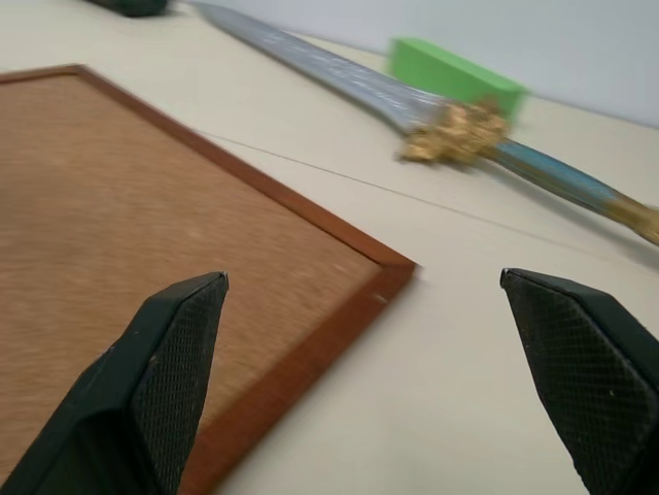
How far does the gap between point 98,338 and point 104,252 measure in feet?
0.19

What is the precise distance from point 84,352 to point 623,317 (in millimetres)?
186

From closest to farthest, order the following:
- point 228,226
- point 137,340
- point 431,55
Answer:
point 137,340, point 228,226, point 431,55

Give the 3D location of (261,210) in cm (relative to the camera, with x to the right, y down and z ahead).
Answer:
(-4.1, -2.4, 26.9)

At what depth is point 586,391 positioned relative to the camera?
2.78 inches

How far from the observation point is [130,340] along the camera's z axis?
0.219ft

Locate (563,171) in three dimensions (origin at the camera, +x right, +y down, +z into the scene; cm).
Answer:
(19.4, -6.1, 32.2)

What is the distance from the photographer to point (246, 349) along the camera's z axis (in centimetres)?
18.5

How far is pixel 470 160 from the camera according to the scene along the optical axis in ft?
1.27

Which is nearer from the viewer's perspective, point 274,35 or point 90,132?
point 90,132

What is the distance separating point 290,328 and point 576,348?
14.2 centimetres

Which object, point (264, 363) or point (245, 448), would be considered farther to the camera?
point (264, 363)

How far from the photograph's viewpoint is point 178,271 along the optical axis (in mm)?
214

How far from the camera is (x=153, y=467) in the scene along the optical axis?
0.205 feet

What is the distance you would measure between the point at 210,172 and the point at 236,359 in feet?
0.52

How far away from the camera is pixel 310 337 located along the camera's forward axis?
19.6 centimetres

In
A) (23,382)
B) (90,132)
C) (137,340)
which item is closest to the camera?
(137,340)

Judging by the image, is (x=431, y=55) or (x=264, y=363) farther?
(x=431, y=55)

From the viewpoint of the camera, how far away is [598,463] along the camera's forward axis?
0.224 feet

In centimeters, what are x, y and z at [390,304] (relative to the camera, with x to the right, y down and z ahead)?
(4.0, 3.4, 23.8)

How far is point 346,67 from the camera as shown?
1.558 feet

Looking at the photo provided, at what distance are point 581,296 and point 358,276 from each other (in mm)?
162
